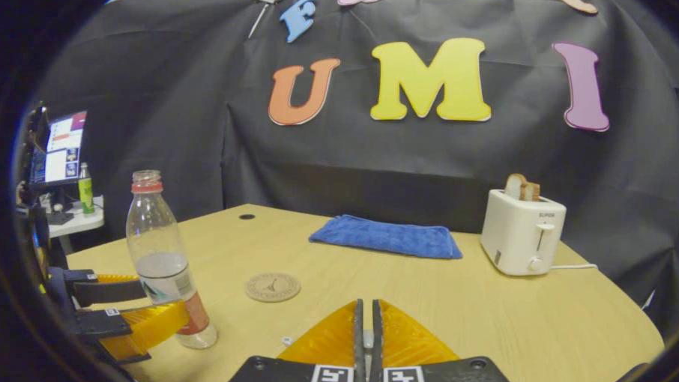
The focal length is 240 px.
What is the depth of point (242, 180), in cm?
96.4
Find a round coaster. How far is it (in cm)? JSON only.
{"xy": [273, 287], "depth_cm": 33.6}
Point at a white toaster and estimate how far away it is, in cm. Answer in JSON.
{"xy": [522, 231], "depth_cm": 36.3}
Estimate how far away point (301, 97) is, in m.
0.800
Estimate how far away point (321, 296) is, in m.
0.333
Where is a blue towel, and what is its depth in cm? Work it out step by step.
Location: (384, 236)
Endpoints: (320, 228), (457, 245)
Span in pixels = sqrt((457 - 320)^2 + (245 - 228)^2) = 138 px
Real span ≈ 34.8 cm
Depth = focal length * real span / span in pixels = 240 * 34.8 / 138 = 60.5 cm
